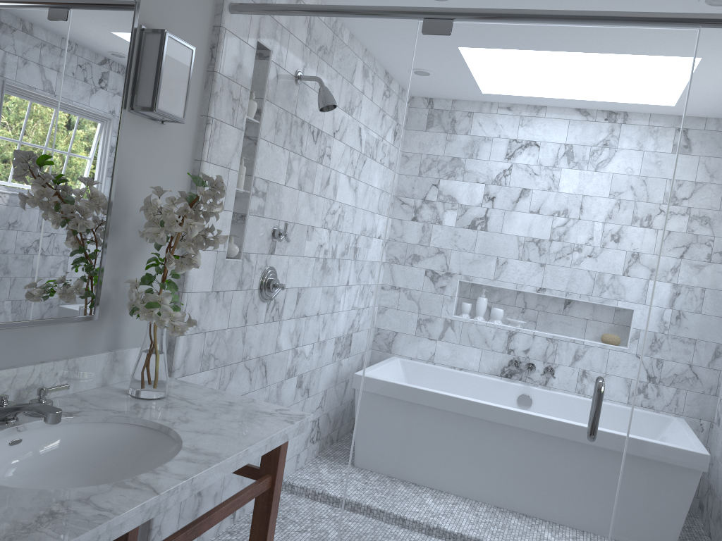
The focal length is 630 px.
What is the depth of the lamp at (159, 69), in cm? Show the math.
Endpoints: (167, 31), (156, 120)
True size ~ 28.7 cm
Size in the image = sqrt((167 - 156)**2 + (120 - 31)**2) = 90 px
Distance from the camera = focal length * true size / size in the image = 630 * 28.7 / 90 = 200.9 cm
